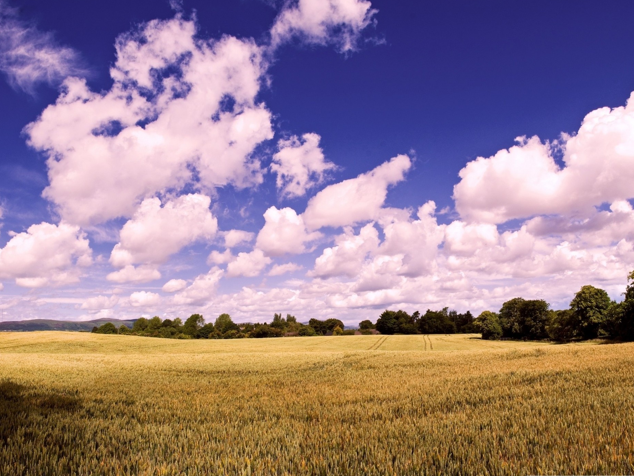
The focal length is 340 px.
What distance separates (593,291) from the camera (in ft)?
209

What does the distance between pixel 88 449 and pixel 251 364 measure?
15763mm

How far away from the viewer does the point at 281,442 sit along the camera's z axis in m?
5.73

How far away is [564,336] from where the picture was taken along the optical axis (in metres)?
67.7

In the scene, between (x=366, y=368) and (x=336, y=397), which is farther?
(x=366, y=368)

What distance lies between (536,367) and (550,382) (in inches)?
177

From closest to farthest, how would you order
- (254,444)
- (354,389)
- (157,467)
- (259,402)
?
1. (157,467)
2. (254,444)
3. (259,402)
4. (354,389)

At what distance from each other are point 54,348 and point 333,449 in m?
58.1

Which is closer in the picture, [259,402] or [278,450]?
[278,450]

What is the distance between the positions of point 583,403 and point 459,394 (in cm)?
281

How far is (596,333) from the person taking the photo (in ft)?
203

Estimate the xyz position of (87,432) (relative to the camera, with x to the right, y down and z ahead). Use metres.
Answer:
(-4.17, 3.55, 6.30)

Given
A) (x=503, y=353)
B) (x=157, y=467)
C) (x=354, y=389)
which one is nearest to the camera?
(x=157, y=467)

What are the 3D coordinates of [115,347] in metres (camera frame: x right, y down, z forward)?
(-29.88, 16.31, 51.28)

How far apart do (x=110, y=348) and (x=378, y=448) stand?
55851 millimetres

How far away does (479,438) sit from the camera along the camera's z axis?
17.8ft

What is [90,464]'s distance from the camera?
4.91 metres

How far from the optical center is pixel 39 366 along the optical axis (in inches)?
756

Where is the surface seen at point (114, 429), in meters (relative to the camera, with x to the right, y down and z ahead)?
(-3.85, 3.65, 6.58)

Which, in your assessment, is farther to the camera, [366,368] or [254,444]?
[366,368]

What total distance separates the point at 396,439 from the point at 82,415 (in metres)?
6.95

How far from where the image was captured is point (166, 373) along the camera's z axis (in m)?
17.3

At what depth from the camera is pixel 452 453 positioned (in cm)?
497
